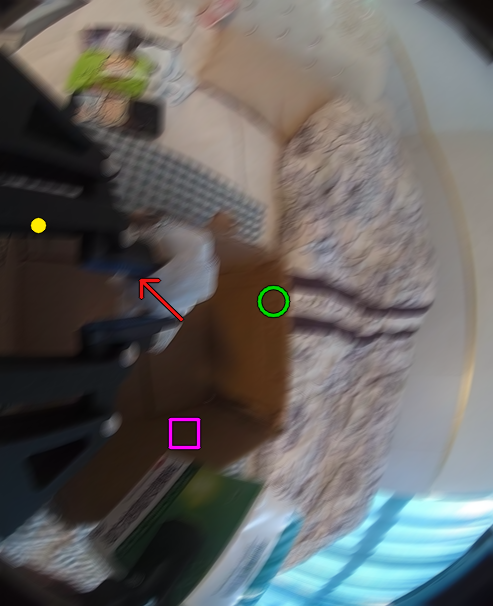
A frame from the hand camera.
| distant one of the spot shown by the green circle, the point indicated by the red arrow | The spot shown by the green circle. |
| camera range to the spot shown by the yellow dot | 4.0 cm. |
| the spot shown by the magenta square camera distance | 24.6 cm. |
